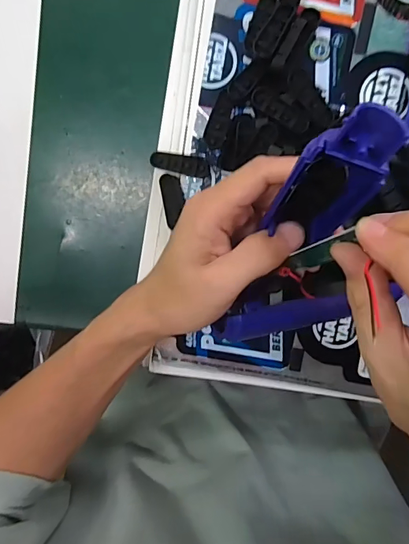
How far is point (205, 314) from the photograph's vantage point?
0.807 ft

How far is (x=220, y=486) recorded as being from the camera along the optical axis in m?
0.35

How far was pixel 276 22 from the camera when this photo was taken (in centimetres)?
31.6

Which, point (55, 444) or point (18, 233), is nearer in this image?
point (55, 444)

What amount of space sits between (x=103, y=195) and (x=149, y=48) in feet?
0.41

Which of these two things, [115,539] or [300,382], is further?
[300,382]

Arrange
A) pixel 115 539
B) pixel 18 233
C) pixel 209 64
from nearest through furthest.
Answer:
pixel 115 539
pixel 209 64
pixel 18 233

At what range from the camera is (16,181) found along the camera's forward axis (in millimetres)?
367

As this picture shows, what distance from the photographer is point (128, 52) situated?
350 millimetres

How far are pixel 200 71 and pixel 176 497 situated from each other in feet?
1.12

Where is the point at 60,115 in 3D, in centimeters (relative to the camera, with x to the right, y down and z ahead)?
(-11.9, -13.1, 35.9)

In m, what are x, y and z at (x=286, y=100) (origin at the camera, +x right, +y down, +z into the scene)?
(0.064, -0.133, 0.325)

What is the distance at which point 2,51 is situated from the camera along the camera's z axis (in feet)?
1.16

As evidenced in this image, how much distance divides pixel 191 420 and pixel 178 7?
0.37m

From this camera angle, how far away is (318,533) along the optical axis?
318 millimetres

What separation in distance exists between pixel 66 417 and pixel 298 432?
229 millimetres

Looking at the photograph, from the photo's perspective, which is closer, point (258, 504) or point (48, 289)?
point (258, 504)

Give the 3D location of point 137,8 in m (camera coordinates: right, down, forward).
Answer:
(-0.054, -0.213, 0.343)

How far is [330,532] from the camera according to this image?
1.053ft

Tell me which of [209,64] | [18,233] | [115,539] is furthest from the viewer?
[18,233]

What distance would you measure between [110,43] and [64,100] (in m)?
0.06

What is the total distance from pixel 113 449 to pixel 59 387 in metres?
0.18

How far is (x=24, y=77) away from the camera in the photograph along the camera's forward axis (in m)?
0.35
